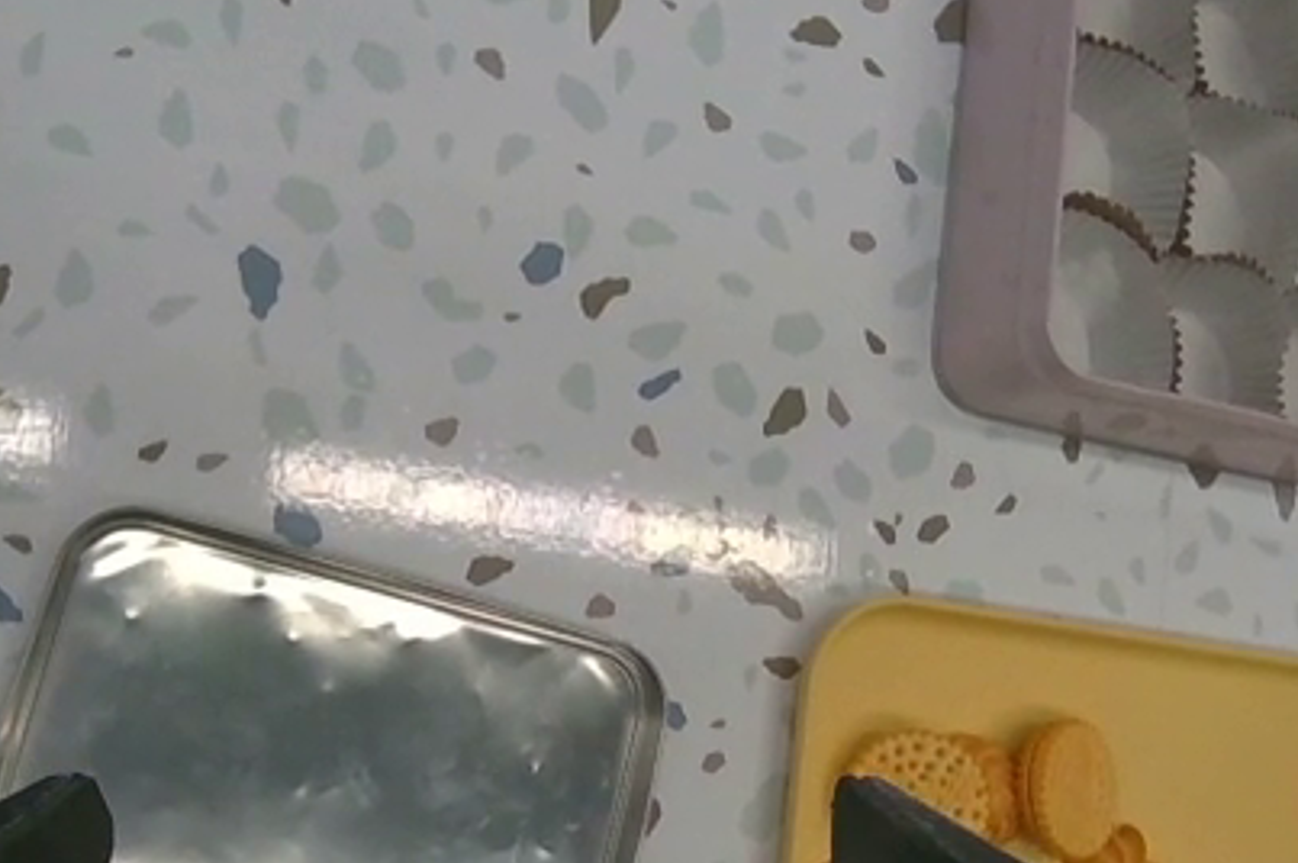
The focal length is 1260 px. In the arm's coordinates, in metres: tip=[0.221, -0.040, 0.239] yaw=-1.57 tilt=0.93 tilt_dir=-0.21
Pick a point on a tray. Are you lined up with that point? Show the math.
Tray: at (372, 780)
Going straight down, the gripper lands at: (280, 721)
Offset right in the picture: about 0.027 m
Offset up in the picture: about -0.018 m
Picture right, in the arm's axes = (cos(yaw), sin(yaw)) = (cos(-1.57), sin(-1.57)) = (0.001, -1.000)
Picture up, in the arm's axes = (-sin(yaw), cos(yaw)) = (1.000, 0.001)
Move = offset right * picture right + offset up * picture up = 0.027 * (0.001, -1.000) + (-0.018) * (1.000, 0.001) = (-0.018, -0.027) m
New position = tip + move = (0.221, -0.040) + (-0.018, -0.027) = (0.203, -0.067) m
Distance to move = sqrt((-0.018)^2 + (-0.027)^2) = 0.032 m
Lined up (within 0.02 m)? 0.032 >= 0.02, so no
